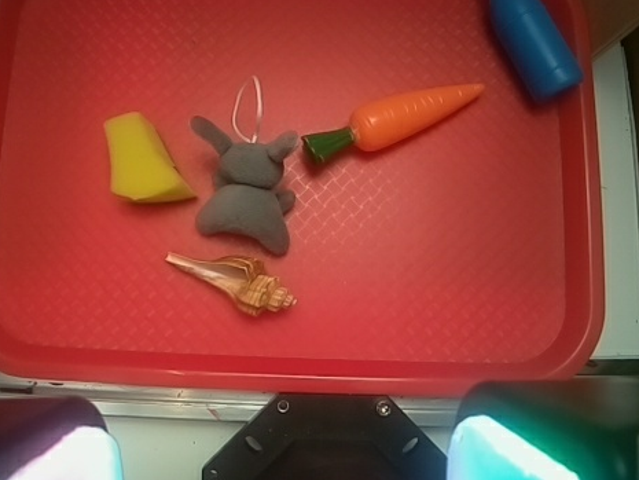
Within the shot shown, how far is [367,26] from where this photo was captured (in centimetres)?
32.0

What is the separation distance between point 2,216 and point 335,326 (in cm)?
23.4

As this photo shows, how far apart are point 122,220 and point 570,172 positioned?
30.0 centimetres

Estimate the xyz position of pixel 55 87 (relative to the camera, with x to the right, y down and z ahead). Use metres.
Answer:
(-0.180, -0.106, 0.292)

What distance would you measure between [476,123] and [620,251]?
0.134 m

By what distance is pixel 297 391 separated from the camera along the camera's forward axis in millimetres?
271

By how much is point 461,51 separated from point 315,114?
4.45 inches

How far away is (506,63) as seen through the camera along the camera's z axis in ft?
1.069

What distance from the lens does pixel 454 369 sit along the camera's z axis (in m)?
0.287

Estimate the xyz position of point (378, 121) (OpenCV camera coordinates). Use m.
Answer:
(0.037, -0.074, 0.289)

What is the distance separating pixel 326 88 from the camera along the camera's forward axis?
0.311 m

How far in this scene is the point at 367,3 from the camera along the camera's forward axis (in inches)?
12.67

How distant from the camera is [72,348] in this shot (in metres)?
0.271

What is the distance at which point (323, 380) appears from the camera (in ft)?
0.886
